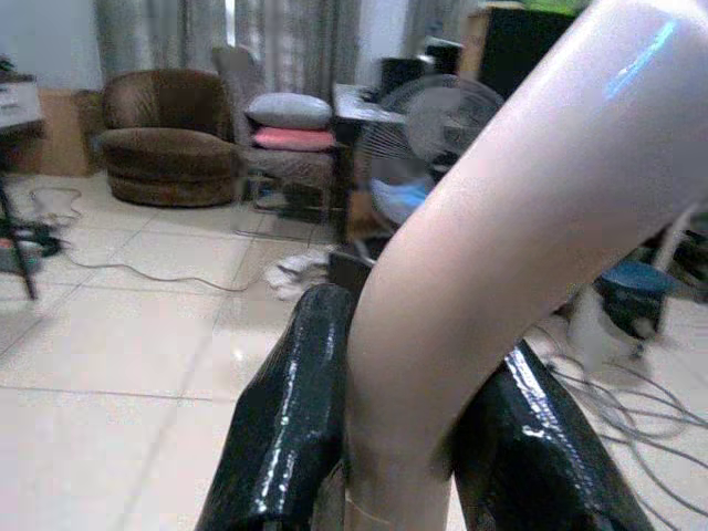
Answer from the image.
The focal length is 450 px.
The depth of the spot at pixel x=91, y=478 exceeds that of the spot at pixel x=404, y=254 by 0.824 metres.
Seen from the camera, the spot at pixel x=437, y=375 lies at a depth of 0.061 metres.
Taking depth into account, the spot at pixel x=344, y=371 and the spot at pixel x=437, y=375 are 0.013 metres apart.
